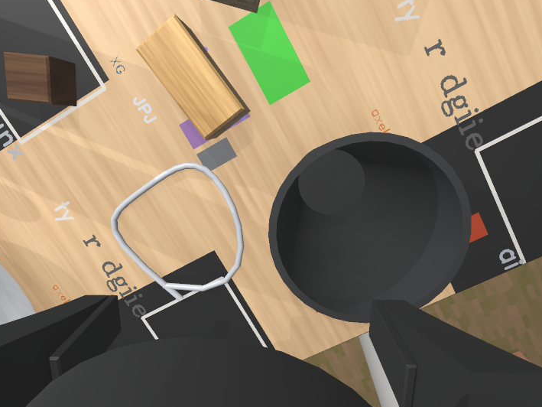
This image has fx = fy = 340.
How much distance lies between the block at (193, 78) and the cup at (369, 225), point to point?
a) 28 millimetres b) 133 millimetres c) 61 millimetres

b

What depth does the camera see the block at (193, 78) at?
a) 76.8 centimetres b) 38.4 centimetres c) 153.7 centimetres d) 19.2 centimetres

d

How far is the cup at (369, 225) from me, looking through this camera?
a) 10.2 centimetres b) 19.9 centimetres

b

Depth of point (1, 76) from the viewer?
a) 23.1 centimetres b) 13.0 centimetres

a

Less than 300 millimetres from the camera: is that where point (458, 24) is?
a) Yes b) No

a

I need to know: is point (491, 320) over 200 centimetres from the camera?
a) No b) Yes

a

